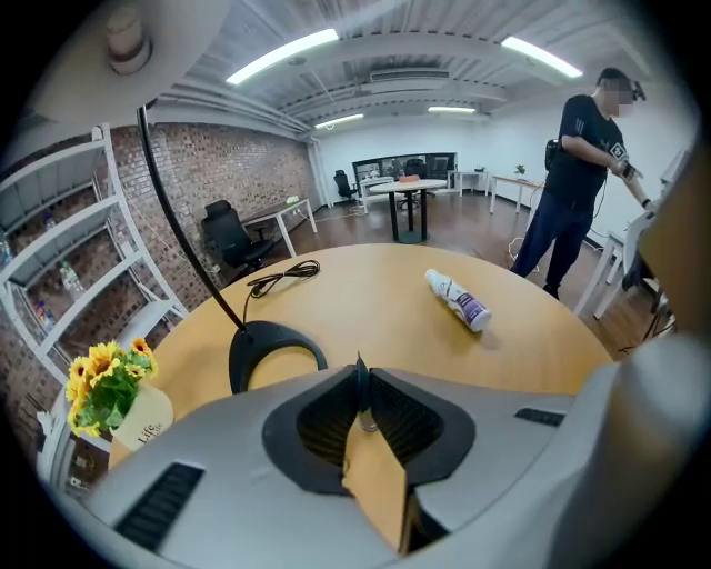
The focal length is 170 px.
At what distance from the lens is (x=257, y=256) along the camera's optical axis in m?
1.713

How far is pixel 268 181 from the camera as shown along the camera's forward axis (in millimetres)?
2883

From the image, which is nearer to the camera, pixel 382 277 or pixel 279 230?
pixel 382 277

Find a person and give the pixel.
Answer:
(578, 168)

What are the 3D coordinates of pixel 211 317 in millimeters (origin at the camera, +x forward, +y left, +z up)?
(352, 390, -101)

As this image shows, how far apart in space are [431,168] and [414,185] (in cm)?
392.2

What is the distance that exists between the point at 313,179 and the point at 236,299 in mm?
5929

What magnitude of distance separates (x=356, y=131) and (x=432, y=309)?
229.06 inches

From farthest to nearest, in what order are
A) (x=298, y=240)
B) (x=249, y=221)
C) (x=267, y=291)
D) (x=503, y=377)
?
(x=298, y=240)
(x=249, y=221)
(x=267, y=291)
(x=503, y=377)

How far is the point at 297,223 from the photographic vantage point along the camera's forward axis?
3.997 metres

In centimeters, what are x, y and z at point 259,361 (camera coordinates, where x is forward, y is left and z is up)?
(23.5, 16.4, -13.6)

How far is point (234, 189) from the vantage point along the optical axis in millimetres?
2093

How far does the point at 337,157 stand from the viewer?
4.496 m

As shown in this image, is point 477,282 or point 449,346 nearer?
point 449,346

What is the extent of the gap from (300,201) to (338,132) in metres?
3.449

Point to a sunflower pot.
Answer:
(112,406)

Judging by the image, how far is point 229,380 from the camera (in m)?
0.208

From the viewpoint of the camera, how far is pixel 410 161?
12.807 feet

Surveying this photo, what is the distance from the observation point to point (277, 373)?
0.216 meters
